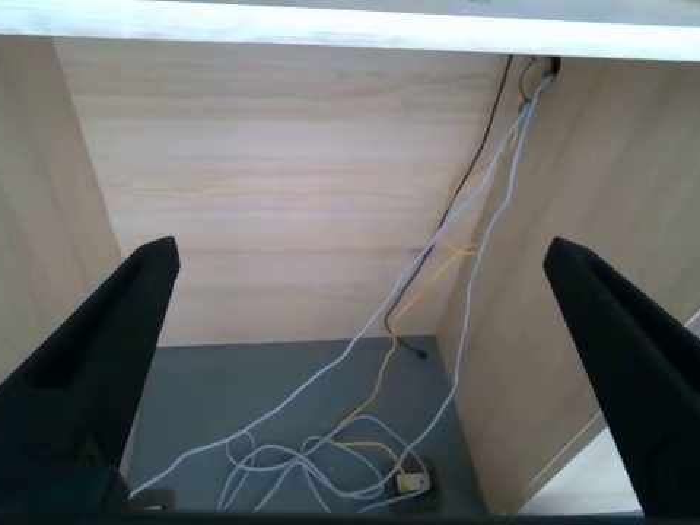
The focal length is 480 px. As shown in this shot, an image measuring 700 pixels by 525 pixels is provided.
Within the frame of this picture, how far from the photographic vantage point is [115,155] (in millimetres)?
832

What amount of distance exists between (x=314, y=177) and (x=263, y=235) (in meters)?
0.173

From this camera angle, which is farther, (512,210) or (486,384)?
(486,384)

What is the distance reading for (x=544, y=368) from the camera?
83.4 centimetres

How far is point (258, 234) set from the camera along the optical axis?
1.001 metres

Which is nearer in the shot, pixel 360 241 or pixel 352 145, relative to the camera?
pixel 352 145

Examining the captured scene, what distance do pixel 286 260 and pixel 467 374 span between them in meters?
0.485

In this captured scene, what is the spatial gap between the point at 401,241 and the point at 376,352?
1.104ft

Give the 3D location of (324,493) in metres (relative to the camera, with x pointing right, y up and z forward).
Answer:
(-0.054, -0.496, 1.037)

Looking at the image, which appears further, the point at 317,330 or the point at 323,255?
the point at 317,330

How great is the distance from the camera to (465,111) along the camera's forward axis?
0.877 m

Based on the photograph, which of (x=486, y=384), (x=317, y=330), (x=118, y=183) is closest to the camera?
(x=118, y=183)

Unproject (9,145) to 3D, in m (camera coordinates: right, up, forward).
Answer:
(-0.409, 0.141, 0.576)

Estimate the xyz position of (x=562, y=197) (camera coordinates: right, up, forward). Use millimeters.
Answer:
(333, 101, 784)

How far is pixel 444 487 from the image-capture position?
42.19 inches

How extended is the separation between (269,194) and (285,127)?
0.143m

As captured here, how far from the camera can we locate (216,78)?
0.772 meters

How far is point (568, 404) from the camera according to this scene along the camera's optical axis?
2.538 feet

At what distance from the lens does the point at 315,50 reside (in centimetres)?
77.5

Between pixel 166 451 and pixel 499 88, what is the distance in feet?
3.244

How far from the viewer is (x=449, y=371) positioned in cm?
121.6

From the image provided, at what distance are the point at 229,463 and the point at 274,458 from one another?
0.098 metres

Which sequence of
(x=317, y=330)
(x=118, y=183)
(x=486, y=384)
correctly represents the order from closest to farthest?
(x=118, y=183), (x=486, y=384), (x=317, y=330)
